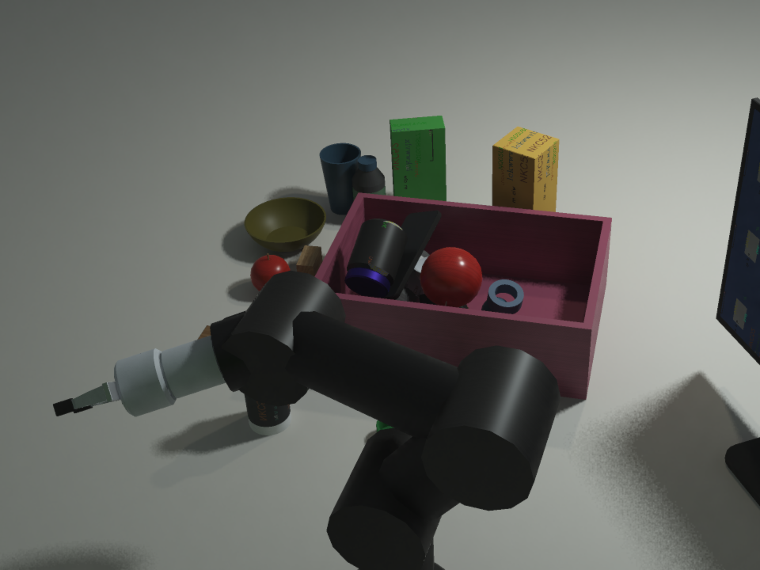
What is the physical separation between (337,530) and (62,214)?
104.5 cm

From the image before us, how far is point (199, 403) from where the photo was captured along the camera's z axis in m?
1.518

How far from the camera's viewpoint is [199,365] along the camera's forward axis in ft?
3.847

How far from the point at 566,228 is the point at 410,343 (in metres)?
0.307

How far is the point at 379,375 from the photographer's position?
105.1cm

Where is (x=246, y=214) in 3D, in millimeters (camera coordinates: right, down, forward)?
(-225, -120, 1891)

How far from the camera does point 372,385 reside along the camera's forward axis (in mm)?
1054

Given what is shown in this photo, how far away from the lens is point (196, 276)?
5.754 feet

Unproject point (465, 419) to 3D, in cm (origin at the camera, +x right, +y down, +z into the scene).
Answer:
(7.2, 11.3, 94.2)

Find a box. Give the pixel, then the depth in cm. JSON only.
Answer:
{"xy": [419, 157], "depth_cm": 178.2}

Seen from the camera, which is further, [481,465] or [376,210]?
[376,210]

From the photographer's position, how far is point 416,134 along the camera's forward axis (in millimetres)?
1756

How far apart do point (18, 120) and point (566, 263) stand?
1164 millimetres

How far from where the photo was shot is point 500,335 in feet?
4.778

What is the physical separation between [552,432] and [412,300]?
0.281 metres

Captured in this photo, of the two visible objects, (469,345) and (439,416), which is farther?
(469,345)

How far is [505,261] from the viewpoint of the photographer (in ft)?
5.553

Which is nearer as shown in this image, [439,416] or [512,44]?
[439,416]
